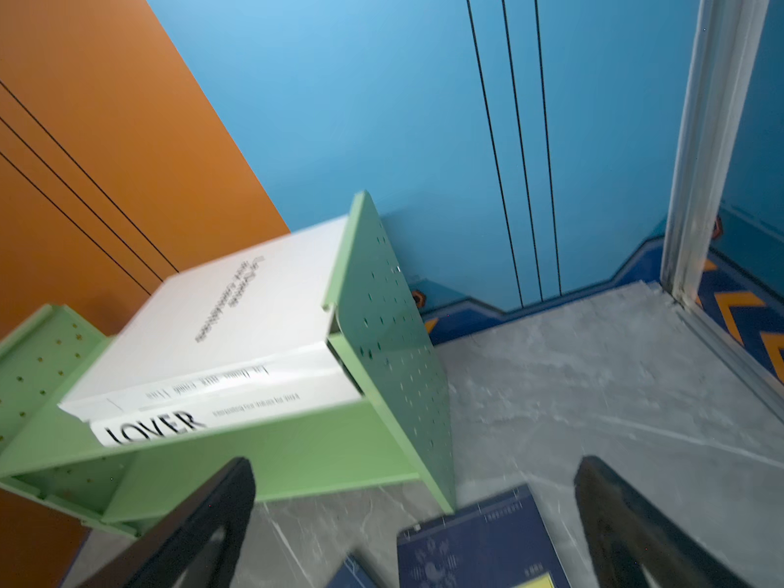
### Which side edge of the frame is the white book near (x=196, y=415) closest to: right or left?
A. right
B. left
B. left

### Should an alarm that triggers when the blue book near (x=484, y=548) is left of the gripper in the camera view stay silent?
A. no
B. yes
B. yes

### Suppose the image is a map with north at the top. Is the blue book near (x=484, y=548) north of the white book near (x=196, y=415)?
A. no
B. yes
A. no

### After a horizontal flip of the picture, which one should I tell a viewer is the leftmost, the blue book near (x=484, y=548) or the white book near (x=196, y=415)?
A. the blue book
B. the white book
A. the blue book

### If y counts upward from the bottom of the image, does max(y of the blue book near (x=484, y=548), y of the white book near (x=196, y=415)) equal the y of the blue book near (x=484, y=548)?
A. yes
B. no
B. no

